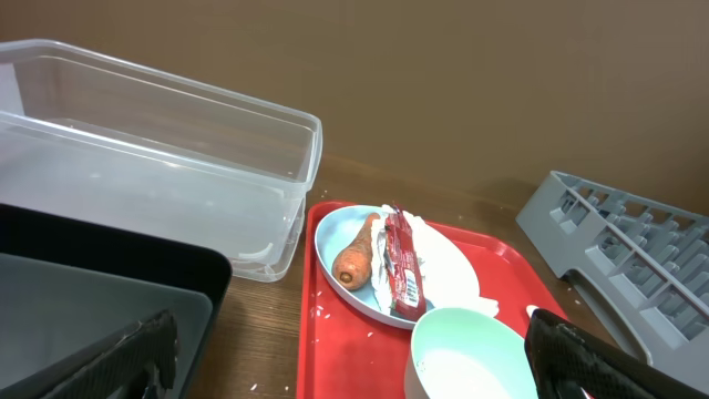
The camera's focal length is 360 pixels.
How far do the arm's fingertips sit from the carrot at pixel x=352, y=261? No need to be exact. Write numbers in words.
Two hundred thirty-eight millimetres
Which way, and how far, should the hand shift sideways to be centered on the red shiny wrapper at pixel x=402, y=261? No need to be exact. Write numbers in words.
Forty-five millimetres to the right
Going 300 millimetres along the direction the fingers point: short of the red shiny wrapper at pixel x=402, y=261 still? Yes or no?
No
